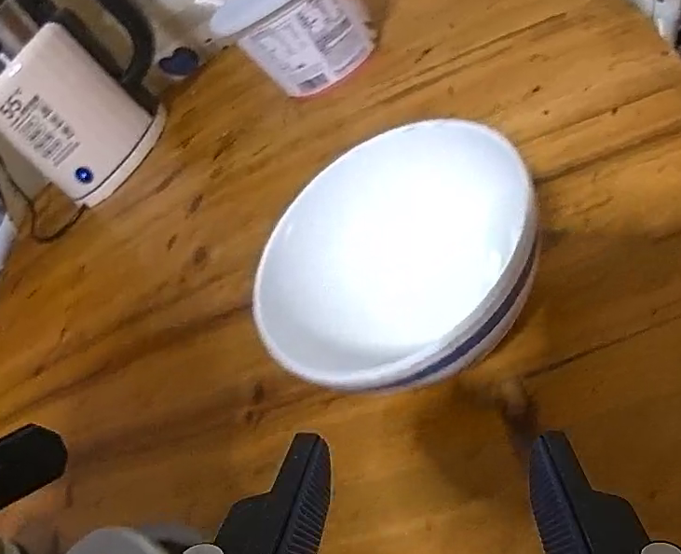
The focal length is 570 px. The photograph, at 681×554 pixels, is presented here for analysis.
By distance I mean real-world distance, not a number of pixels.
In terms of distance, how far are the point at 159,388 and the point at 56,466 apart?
0.550ft

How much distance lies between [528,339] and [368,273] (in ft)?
0.232

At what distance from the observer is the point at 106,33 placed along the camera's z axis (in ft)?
1.832

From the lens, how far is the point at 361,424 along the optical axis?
238 millimetres

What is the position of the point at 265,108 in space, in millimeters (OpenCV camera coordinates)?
(-66, -141, 467)

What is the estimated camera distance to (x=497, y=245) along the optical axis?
0.209 metres

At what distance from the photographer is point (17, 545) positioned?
287 mm

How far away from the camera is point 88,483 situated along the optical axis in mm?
327

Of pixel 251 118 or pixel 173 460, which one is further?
pixel 251 118

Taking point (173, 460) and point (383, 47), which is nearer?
point (173, 460)

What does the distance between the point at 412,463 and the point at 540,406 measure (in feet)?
0.181

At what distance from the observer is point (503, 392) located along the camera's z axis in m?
0.209

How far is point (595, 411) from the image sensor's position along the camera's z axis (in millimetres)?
183

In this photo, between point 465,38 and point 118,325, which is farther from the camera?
point 118,325

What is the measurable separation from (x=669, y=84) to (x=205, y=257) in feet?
0.994

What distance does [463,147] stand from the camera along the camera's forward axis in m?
0.212

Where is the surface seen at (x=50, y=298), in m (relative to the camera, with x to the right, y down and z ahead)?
(-0.289, 0.019, 0.518)

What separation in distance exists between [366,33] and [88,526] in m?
0.391

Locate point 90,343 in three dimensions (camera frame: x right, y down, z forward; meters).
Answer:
(-0.197, 0.050, 0.417)

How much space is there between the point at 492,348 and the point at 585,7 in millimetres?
246

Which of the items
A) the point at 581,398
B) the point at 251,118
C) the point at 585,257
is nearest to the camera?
the point at 581,398

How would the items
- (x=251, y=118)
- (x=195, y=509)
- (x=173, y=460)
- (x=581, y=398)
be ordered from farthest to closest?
(x=251, y=118) > (x=173, y=460) > (x=195, y=509) > (x=581, y=398)

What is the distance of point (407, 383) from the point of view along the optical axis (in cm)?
17.8
